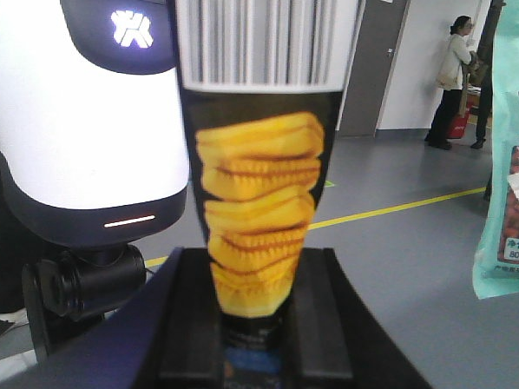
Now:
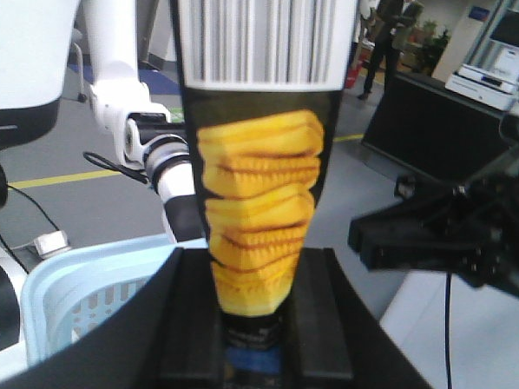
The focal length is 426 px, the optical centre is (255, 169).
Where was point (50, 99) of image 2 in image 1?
[181, 188]
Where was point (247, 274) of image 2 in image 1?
moved
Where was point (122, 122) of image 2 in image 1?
hidden
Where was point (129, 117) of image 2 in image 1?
hidden
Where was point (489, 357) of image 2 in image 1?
out of view
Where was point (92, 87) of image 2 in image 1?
hidden
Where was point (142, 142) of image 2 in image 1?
hidden
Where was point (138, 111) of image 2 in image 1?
hidden
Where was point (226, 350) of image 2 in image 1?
on the gripper
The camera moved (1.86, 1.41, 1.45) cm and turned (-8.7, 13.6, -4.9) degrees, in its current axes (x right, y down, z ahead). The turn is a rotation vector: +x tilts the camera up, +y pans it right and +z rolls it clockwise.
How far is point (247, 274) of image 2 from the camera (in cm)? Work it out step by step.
In image 1: it moved, so can't triangulate
Depth by eye ≈ 8.8 cm
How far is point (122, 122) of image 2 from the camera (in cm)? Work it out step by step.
In image 1: hidden, so can't triangulate
Depth by eye ≈ 55.1 cm
